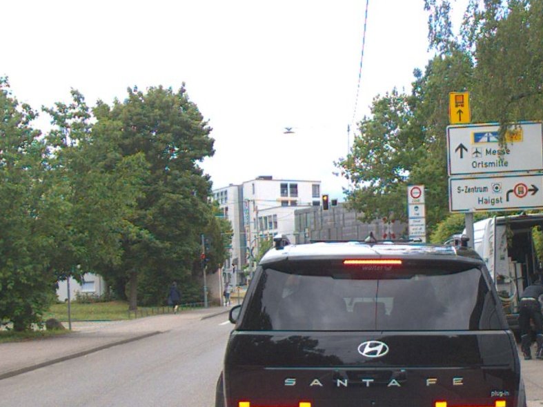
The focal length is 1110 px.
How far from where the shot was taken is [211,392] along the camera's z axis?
595 inches

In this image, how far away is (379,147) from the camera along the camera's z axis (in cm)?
6218

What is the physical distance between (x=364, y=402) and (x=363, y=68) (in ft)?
68.3

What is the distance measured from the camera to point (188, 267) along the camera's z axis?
71690mm

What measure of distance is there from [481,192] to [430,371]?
56.4 feet

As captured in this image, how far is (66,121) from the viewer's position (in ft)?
119

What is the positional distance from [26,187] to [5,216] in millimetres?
2082

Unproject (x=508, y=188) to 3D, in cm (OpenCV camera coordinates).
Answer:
(488, -30, 2265)

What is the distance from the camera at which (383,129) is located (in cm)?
6193

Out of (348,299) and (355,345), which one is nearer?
(355,345)

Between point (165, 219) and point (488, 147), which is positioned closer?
point (488, 147)

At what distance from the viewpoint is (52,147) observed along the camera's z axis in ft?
109

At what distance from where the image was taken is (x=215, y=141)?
60.9 m

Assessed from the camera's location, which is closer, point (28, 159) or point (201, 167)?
point (28, 159)

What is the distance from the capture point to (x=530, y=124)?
2261 centimetres

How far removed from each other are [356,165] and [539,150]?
39590 millimetres

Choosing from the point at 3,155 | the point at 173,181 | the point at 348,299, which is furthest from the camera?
the point at 173,181

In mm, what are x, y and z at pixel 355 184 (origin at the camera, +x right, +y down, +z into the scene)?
(5099, -1090, 67553)

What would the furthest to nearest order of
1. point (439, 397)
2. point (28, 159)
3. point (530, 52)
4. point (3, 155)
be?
point (28, 159)
point (3, 155)
point (530, 52)
point (439, 397)

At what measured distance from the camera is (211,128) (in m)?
61.0

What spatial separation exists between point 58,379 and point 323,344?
15.1 meters

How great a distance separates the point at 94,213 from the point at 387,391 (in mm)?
31225

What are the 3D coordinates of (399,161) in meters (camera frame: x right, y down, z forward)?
(7.30, -2.29, 63.40)
